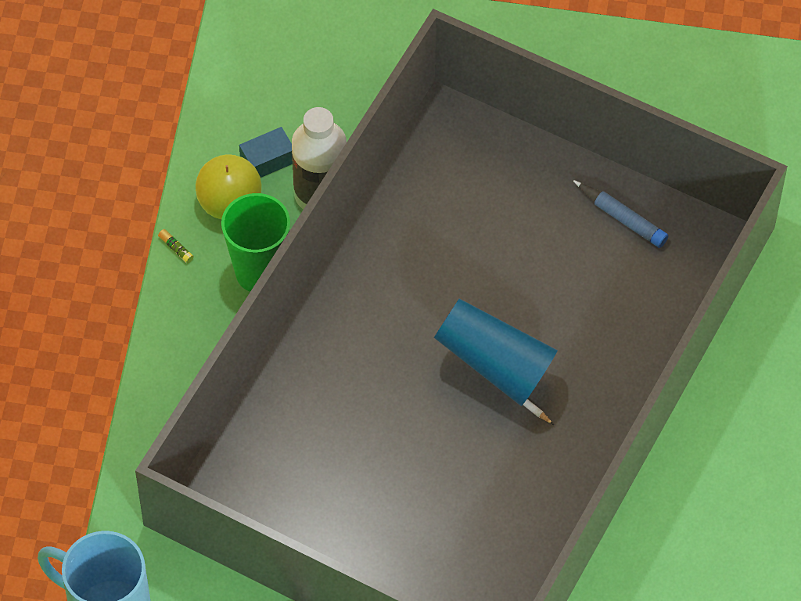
With the battery near (176, 246) as zero, what's the depth of the spot at (161, 171)? Answer: 0.98 meters
Give an estimate of the distance between the bottle near (314, 152) and the battery near (176, 246). Answer: 0.18 meters
Any idea how far the spot at (161, 171) is from the mug near (99, 569)? Answer: 1.26 meters
Find the distance between the mug near (99, 569) and the camera. Answer: 3.05 meters
